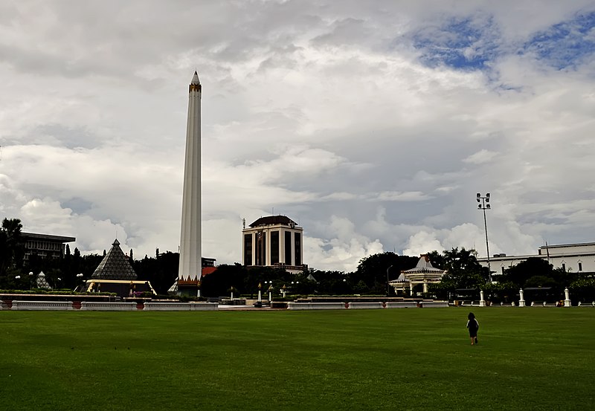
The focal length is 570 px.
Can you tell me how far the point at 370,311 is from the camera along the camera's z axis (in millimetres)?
53188

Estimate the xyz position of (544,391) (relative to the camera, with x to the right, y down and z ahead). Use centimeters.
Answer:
(565, 425, 1306)

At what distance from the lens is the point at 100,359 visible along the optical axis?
17.1 m

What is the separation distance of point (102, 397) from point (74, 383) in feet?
5.51

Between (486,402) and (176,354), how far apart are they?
1041cm

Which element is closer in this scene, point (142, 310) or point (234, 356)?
point (234, 356)

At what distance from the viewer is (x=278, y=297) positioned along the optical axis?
7844 cm

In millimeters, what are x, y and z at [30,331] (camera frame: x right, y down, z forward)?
(-11849, 5619, 25391)

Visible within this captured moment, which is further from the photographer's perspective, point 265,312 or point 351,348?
point 265,312

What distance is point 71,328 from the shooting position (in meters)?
27.6

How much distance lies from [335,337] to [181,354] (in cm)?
879

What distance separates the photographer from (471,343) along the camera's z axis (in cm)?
2266

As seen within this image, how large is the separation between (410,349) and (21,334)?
1617 cm

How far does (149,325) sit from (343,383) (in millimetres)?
19630

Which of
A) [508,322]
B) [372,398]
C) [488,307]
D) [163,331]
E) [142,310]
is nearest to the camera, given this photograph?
[372,398]

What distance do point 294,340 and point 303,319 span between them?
53.1ft

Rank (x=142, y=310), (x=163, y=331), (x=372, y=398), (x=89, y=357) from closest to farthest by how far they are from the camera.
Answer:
(x=372, y=398), (x=89, y=357), (x=163, y=331), (x=142, y=310)

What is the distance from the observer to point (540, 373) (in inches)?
606

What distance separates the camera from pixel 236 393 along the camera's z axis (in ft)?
41.4

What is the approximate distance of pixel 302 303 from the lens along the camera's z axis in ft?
192

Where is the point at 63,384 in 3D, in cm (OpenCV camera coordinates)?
(-540, 414, 1320)

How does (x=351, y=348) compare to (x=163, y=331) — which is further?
(x=163, y=331)

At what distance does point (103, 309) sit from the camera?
48.2 metres
